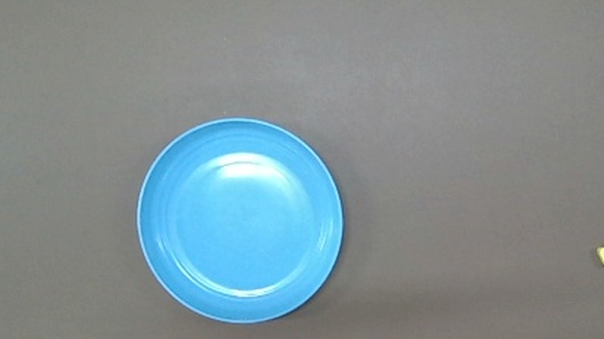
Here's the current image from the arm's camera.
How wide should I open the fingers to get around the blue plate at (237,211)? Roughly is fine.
~20 cm
